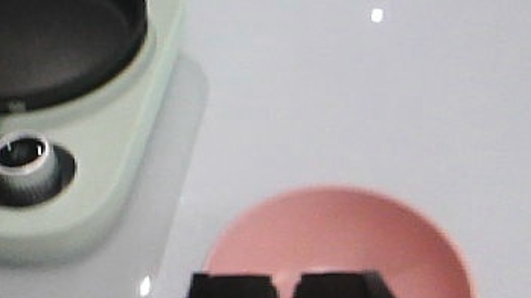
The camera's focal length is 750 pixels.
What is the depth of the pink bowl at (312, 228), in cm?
37.8
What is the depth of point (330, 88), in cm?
55.6
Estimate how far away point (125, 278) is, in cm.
44.4
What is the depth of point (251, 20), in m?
0.62
